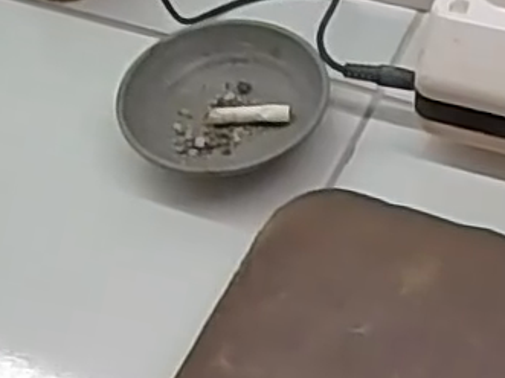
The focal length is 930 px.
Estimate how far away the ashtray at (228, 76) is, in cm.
41.3
